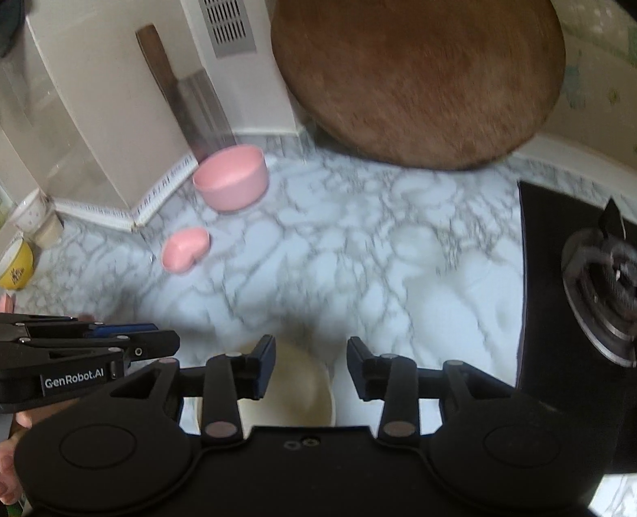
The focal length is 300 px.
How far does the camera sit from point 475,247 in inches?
13.49

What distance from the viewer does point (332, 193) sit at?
1.437 feet

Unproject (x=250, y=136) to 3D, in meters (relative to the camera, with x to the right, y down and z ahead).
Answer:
(-0.119, -0.216, 0.498)

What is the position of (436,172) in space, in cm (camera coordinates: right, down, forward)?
(18.4, -13.6, 43.8)

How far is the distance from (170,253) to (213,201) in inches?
3.87

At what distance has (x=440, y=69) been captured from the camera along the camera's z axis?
302 millimetres

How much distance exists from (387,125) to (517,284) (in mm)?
275

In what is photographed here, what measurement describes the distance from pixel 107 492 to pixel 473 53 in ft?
1.414

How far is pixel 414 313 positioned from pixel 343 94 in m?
0.300

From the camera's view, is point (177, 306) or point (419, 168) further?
point (419, 168)

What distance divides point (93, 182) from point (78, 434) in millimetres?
451

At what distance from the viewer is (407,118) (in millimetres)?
378

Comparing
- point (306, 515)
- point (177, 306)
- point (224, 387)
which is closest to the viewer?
point (306, 515)

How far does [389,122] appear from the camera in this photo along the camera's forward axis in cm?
39.3

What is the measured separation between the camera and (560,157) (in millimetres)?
400

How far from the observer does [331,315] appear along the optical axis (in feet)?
1.044

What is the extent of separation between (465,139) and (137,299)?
0.515 metres

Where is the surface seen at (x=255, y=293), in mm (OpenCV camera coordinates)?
(-74, 41, 349)

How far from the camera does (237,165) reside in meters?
0.473

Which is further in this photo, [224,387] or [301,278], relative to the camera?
[301,278]

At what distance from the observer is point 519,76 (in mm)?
262

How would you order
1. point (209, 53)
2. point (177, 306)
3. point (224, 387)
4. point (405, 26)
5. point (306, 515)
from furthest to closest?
1. point (209, 53)
2. point (177, 306)
3. point (405, 26)
4. point (224, 387)
5. point (306, 515)

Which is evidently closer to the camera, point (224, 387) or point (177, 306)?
point (224, 387)
